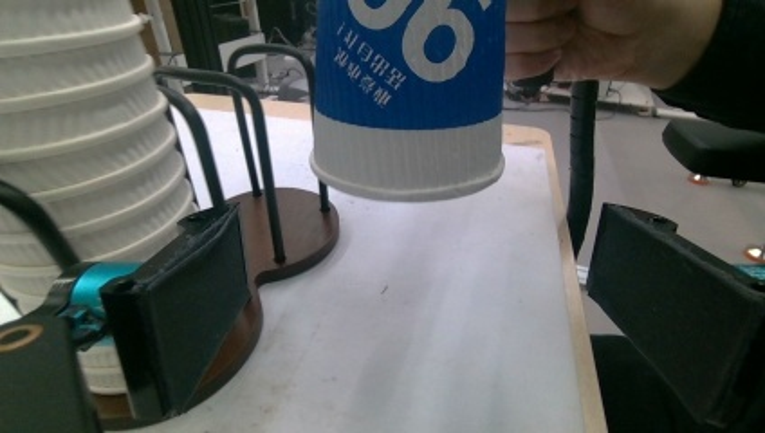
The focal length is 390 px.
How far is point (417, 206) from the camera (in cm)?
33.6
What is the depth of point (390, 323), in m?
0.230
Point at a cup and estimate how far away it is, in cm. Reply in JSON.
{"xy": [410, 89], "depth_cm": 11.6}
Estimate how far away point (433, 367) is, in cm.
20.6
